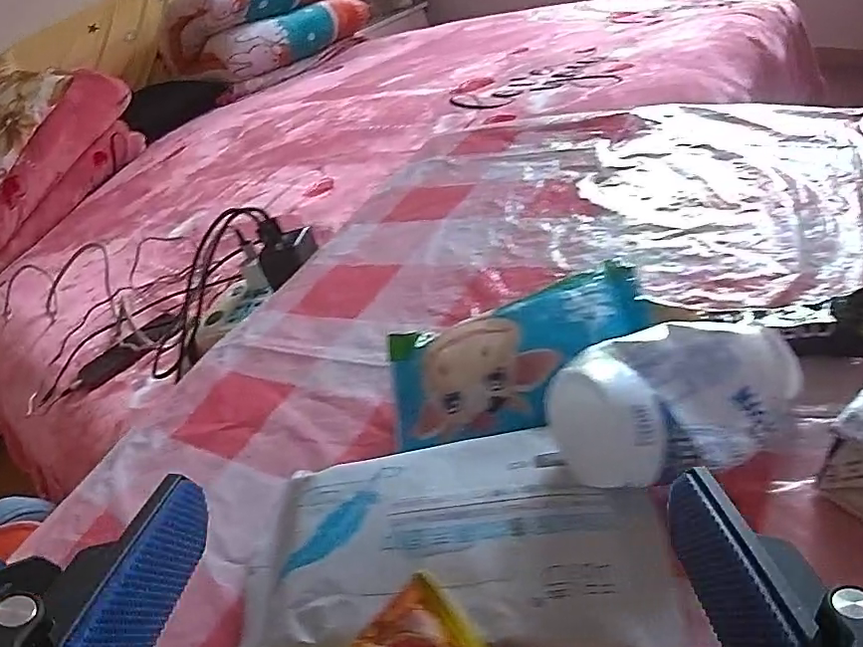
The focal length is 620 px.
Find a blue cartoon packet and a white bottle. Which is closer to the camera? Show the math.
Blue cartoon packet: at (474, 378), depth ≈ 23.5 cm
White bottle: at (645, 406), depth ≈ 17.0 cm
Depths: 17.0 < 23.5
Closer to the camera: white bottle
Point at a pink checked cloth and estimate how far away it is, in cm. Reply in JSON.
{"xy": [252, 410], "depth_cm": 30.3}
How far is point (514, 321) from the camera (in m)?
0.24
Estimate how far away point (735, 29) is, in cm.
97.0
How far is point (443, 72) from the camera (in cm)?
124.0
